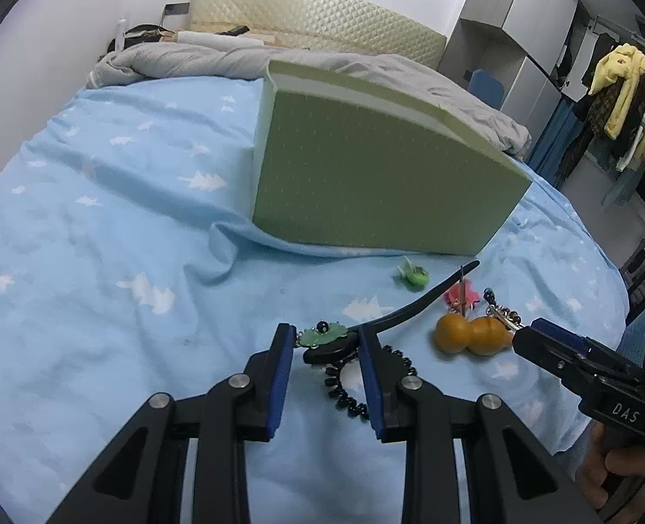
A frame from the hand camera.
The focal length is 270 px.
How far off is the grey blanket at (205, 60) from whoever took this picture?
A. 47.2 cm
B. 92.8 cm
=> A.
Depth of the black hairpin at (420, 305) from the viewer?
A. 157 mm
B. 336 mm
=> A.
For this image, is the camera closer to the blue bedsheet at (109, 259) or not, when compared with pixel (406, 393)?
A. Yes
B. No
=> B.
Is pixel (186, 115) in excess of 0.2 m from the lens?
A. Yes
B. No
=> A.
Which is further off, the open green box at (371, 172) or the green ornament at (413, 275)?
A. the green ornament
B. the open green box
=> A.
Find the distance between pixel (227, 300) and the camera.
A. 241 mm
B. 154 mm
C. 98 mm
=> B.
